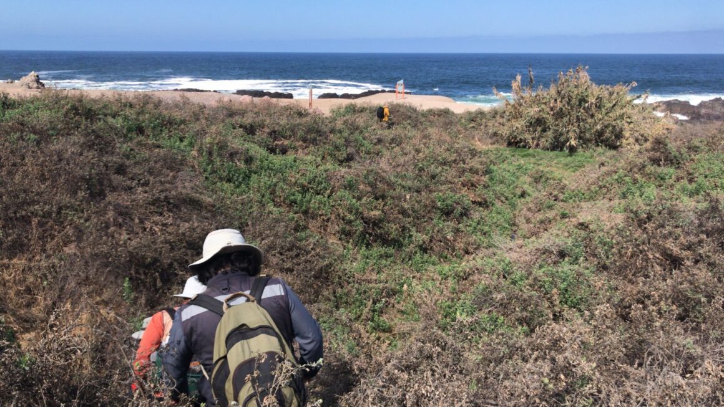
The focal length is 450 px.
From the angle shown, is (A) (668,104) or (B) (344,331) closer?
(B) (344,331)

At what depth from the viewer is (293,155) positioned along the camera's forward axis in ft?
31.1

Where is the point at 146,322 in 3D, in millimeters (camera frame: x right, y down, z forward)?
(-1389, 768, 2869)

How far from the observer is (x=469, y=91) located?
47.1 m

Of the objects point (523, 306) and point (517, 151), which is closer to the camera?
point (523, 306)

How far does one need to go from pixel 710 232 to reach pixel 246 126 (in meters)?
8.87

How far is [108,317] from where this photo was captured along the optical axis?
4086 millimetres

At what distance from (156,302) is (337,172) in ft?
13.9

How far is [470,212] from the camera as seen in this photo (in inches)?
333

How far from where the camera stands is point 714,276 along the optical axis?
4.89m

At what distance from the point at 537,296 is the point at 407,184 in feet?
12.8

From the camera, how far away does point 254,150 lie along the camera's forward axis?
9.02m

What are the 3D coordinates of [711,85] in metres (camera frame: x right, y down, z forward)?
(44.87, -15.16, 57.25)

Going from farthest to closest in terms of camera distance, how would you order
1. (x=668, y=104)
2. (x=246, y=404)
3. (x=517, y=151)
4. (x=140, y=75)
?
(x=140, y=75) → (x=668, y=104) → (x=517, y=151) → (x=246, y=404)

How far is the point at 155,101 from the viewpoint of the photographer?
35.7 feet

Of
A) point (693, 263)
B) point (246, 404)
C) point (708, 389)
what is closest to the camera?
point (246, 404)

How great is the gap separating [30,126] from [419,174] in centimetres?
682

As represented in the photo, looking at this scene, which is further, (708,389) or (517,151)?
(517,151)

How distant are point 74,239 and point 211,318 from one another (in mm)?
3575

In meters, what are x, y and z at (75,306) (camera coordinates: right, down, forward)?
(-2.68, 0.97, 4.17)

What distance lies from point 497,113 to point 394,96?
14.2m

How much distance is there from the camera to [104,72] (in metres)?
63.7

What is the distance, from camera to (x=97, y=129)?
739 centimetres
